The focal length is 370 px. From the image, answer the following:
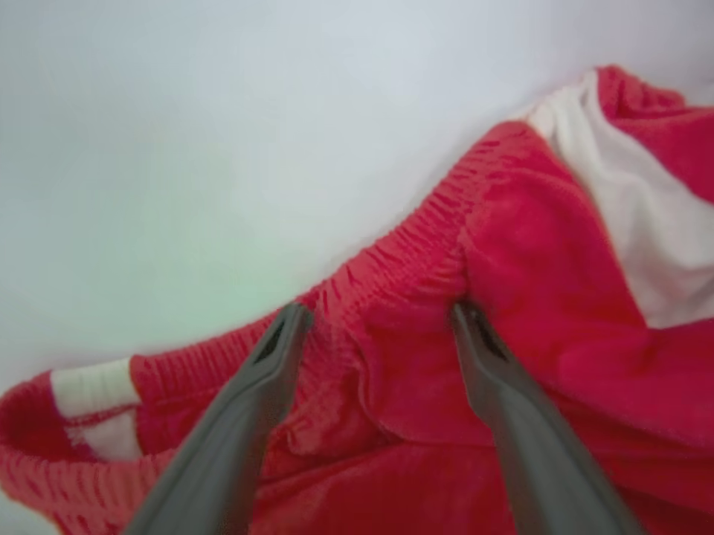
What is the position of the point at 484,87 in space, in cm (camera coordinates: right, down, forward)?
(3.9, -5.5, 10.8)

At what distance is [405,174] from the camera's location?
11.5cm

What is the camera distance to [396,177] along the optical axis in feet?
0.377

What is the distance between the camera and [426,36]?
10.3 centimetres

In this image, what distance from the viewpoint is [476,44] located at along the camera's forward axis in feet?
0.341

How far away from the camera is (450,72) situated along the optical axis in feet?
0.348

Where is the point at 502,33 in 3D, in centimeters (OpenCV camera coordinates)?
(4.3, -6.9, 10.3)

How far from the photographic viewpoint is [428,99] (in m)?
0.108

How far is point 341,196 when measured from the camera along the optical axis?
0.116m

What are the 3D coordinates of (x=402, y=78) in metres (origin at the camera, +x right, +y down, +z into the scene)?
(0.013, -0.056, 0.106)

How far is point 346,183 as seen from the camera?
0.377 feet

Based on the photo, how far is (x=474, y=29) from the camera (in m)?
0.103
